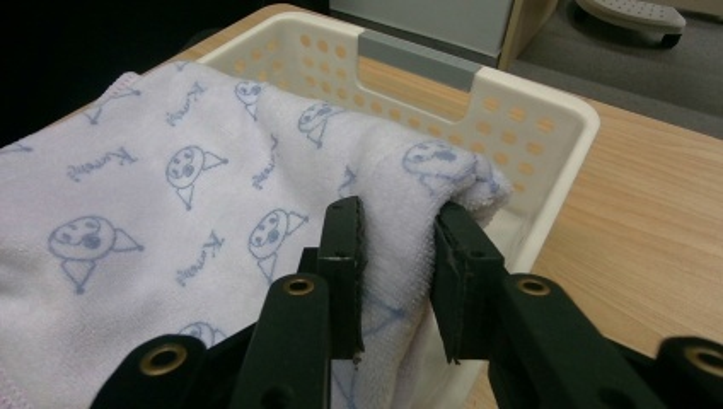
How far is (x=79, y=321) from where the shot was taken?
4.57 inches

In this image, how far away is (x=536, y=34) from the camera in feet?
4.73

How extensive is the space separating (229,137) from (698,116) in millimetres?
1447

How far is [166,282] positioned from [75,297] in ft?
0.09

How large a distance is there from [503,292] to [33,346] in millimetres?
135

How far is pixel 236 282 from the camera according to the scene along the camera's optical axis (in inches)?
4.99

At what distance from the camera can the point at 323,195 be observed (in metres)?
0.12

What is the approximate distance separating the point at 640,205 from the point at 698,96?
4.358 feet

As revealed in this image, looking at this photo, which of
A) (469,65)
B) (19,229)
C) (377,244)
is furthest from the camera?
(469,65)

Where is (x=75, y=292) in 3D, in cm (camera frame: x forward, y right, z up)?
(12.0, -9.3, -2.9)

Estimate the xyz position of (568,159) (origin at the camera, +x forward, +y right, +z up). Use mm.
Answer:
(157, 88, 19)

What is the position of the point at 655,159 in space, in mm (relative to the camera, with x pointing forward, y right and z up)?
(262, 210, 32)

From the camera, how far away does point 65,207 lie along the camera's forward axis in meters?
0.13

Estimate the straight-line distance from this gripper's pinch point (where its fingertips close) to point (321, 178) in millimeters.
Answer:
31

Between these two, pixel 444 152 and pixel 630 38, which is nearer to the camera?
pixel 444 152

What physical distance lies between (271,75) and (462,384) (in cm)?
23.5

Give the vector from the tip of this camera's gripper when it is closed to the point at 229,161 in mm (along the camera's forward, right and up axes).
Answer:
(50, -66, 25)

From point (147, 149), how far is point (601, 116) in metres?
0.32

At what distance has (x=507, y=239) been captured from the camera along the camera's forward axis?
8.75 inches

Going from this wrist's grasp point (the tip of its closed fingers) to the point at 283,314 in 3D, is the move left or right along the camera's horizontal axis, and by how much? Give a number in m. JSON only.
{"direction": "left", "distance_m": 0.022}

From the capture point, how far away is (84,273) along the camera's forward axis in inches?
4.82

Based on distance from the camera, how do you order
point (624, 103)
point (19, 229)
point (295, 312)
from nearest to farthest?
point (295, 312), point (19, 229), point (624, 103)

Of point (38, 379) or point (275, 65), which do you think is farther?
point (275, 65)

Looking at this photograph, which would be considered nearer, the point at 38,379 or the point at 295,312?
the point at 295,312

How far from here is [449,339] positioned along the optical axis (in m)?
0.08

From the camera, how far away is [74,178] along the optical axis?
14.5cm

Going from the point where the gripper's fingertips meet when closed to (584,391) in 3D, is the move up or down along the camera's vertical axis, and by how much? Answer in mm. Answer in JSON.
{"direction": "down", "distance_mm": 18}
